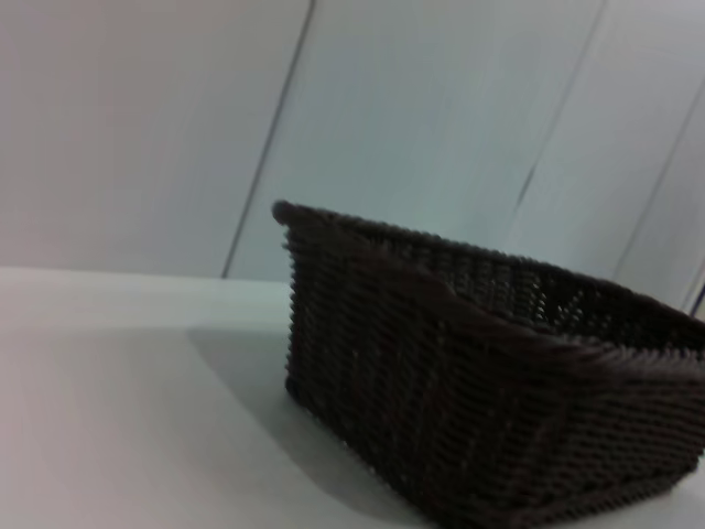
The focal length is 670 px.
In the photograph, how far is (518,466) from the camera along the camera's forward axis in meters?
0.302

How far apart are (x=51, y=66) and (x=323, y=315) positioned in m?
0.228

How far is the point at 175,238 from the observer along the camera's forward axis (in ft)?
1.706

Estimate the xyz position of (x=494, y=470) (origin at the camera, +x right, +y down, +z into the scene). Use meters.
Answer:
(0.067, 0.091, 0.304)

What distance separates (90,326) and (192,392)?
0.277 feet

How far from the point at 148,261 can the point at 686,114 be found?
34.01 inches

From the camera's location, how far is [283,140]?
1.778 ft

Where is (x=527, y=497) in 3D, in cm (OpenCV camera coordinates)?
(8.5, 10.8, 31.7)

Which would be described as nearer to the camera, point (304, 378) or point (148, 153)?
point (304, 378)

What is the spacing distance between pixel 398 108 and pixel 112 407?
38.2 centimetres

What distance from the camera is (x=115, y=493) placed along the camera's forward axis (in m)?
0.278

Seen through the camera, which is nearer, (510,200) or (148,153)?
(148,153)

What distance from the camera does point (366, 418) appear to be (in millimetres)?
353

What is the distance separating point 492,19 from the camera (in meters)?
0.639

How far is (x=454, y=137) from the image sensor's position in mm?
678

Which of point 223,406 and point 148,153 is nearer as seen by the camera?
point 223,406

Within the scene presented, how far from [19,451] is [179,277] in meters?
0.268

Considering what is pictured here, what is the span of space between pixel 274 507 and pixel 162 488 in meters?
0.051

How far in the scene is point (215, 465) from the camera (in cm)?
32.0

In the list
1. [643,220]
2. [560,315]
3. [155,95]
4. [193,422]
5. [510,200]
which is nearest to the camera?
[193,422]

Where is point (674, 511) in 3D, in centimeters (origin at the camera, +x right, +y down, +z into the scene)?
(21.3, 15.8, 43.8)

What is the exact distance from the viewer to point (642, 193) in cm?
104.0

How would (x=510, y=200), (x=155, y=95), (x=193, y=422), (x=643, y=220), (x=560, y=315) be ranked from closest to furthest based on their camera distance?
(x=193, y=422) → (x=155, y=95) → (x=560, y=315) → (x=510, y=200) → (x=643, y=220)
